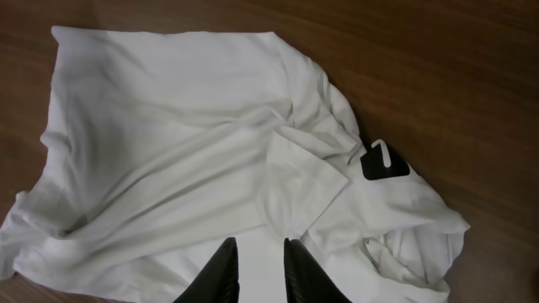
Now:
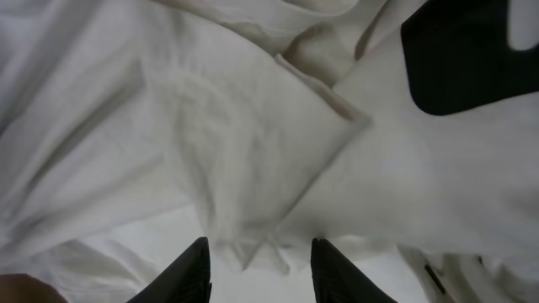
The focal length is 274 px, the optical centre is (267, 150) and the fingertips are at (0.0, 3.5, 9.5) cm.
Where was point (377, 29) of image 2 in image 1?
[353, 157]
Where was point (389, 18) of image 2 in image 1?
[357, 155]
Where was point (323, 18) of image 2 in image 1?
[339, 152]
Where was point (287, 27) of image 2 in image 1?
[326, 151]
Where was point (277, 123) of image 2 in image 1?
[322, 178]
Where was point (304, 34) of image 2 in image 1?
[329, 155]
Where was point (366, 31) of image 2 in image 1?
[350, 157]
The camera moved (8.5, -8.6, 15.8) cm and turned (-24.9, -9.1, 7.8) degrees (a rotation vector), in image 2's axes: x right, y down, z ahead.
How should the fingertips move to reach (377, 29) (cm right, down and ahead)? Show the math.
In image 1: (353, 157)
Lens distortion: small, but the shift is too small to rely on once the turn is undone
Depth ≈ 7.8 cm
Right of the camera = (x - centre x) * depth / focal length = (377 - 267) * 7.8 / 274 = 3.1 cm
Down from the camera = (y - centre y) * depth / focal length = (29 - 150) * 7.8 / 274 = -3.4 cm
From the fingertips = (right, down, depth) - fingertips = (3.1, -3.4, 7.8) - (0.0, 3.5, 9.5) = (3.1, -6.9, -1.7) cm
Would the fingertips close on that exact spot? no
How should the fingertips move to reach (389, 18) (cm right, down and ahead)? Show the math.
In image 1: (357, 155)
Lens distortion: small, but the shift is too small to rely on once the turn is undone
Depth ≈ 7.6 cm
Right of the camera = (x - centre x) * depth / focal length = (389 - 267) * 7.6 / 274 = 3.4 cm
Down from the camera = (y - centre y) * depth / focal length = (18 - 150) * 7.6 / 274 = -3.7 cm
From the fingertips = (right, down, depth) - fingertips = (3.4, -3.7, 7.6) - (0.0, 3.5, 9.5) = (3.4, -7.2, -1.9) cm
Would the fingertips close on that exact spot? no
